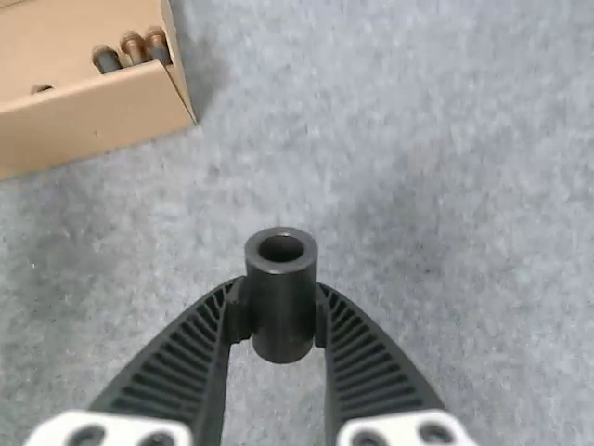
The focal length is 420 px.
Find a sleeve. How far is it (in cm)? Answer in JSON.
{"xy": [280, 290], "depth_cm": 11.3}
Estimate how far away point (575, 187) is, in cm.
29.2
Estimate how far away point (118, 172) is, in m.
0.316
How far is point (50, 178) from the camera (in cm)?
31.7
